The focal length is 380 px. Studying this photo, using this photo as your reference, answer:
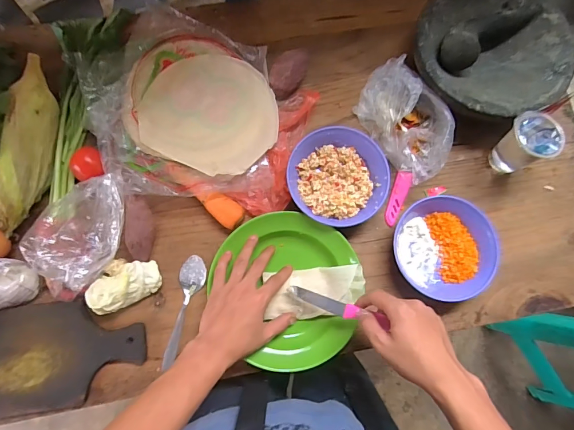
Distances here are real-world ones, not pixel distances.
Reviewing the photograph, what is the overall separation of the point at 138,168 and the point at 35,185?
14.7 centimetres

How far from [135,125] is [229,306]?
12.92 inches

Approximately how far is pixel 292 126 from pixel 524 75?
39.1 cm

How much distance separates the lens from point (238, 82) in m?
0.637

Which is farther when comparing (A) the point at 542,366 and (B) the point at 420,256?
(A) the point at 542,366

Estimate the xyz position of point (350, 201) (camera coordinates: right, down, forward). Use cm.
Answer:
(9.5, -2.0, 57.0)

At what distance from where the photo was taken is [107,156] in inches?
21.83

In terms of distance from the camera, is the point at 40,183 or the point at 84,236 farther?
the point at 40,183

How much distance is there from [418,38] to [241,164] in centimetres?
34.8

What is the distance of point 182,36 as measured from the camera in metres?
0.647

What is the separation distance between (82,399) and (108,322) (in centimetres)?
10.4

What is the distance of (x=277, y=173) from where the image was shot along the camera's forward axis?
0.601 m

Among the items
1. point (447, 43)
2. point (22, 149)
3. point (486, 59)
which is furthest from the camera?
point (486, 59)

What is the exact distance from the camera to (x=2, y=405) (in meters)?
0.518

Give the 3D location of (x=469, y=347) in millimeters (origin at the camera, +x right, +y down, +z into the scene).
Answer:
(719, 524, 1499)

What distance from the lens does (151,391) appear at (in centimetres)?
37.6

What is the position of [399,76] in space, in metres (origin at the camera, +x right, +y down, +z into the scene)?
(0.181, -0.223, 0.611)

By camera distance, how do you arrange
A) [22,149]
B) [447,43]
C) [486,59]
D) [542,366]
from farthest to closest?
[542,366] > [486,59] > [447,43] > [22,149]

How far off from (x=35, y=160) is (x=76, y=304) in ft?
0.703

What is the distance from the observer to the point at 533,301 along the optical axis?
59.6 centimetres

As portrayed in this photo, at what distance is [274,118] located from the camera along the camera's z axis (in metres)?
0.601

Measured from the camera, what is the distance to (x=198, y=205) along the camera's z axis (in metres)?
0.587

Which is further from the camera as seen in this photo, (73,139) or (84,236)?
(73,139)
